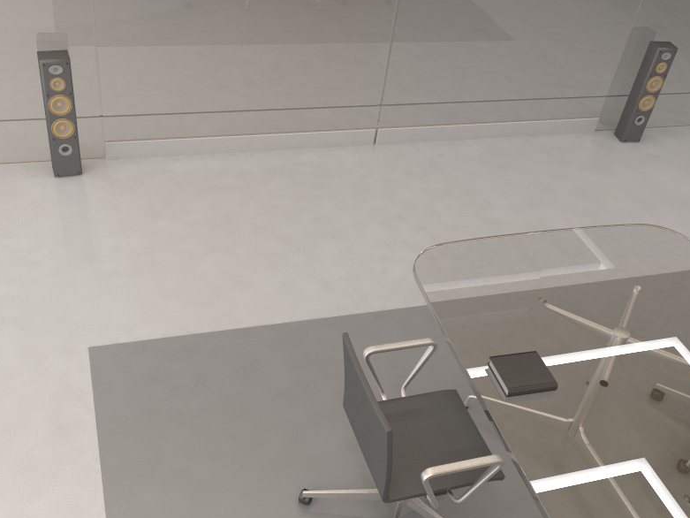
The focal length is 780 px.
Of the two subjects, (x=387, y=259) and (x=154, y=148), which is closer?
(x=387, y=259)

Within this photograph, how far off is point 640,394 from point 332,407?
129cm

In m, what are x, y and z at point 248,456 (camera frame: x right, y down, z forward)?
(-0.39, 0.79, 3.10)

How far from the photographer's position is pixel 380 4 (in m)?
4.61

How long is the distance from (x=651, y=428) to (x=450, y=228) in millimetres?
2188

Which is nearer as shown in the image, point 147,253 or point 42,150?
point 147,253

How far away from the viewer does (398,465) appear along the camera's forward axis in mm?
2637

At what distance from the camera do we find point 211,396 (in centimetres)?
332

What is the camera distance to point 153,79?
4459 millimetres

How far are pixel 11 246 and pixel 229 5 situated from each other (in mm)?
1732

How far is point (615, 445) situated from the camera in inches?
96.0

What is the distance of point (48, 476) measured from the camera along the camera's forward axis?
9.57ft

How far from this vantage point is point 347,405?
2729 mm

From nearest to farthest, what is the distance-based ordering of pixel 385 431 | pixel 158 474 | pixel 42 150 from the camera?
pixel 385 431 → pixel 158 474 → pixel 42 150

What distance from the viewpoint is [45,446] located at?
3.02 metres

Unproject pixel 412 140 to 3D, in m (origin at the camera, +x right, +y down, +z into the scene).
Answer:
(0.45, -0.79, 5.27)

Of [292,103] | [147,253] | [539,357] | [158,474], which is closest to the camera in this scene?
[539,357]

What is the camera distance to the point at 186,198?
4456mm

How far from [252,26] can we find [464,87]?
149 cm

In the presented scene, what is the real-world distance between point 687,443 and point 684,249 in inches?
44.4

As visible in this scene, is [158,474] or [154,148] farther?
[154,148]

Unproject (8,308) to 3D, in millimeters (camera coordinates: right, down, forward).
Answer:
(-1553, 230, 3589)

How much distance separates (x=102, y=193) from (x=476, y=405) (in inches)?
93.8
